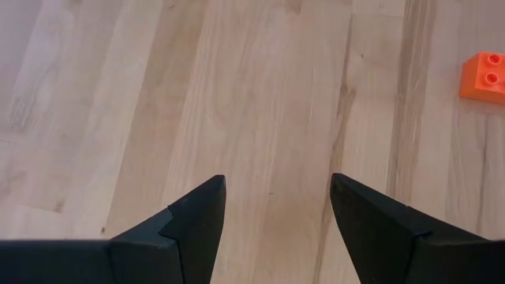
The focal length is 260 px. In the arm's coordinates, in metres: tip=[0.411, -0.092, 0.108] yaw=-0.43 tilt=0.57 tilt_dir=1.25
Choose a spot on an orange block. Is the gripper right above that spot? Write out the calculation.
Orange block: pixel (483, 77)
Going straight down, the gripper lands at: (276, 195)
Gap right in the picture ~ 0.159 m
Gap up in the picture ~ 0.086 m
Picture right, in the arm's axes = (cos(yaw), sin(yaw)) = (cos(-0.43), sin(-0.43)) = (0.909, -0.417)
Picture up, in the arm's axes = (-sin(yaw), cos(yaw)) = (0.417, 0.909)
Move = gap right * picture right + gap up * picture up = 0.159 * (0.909, -0.417) + 0.086 * (0.417, 0.909) = (0.180, 0.012) m
Goal = tip + move = (0.411, -0.092) + (0.180, 0.012) = (0.591, -0.080) m
Length of the move = sqrt(0.180**2 + 0.012**2) = 0.180 m
Lined up (within 0.02 m)? 0.180 >= 0.02, so no
